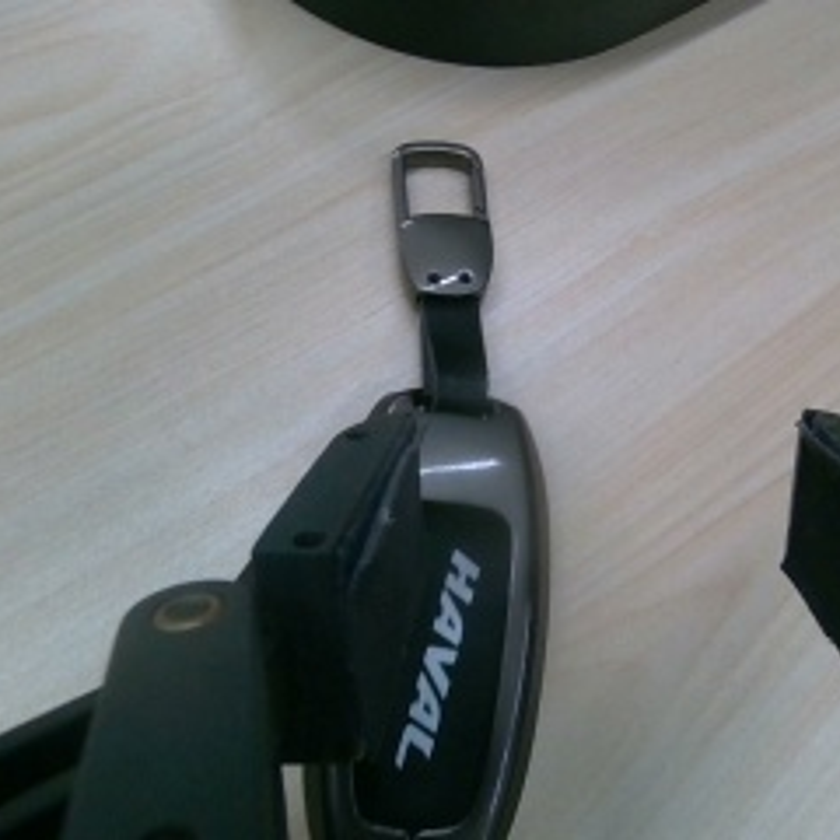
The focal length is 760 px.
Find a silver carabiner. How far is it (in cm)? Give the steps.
Location: (446, 239)
Edges: (397, 224), (484, 215)
Apparent size = √((484 − 397)² + (224 − 215)²) = 87 px
True size ≈ 2.0 cm
Depth = focal length × true size / apparent size = 760 × 2.0 / 87 = 17.5 cm
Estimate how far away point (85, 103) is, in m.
0.167
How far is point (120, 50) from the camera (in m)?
0.173
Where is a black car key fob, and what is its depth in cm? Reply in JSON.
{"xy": [435, 778], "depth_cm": 12.2}
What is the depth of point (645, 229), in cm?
18.7
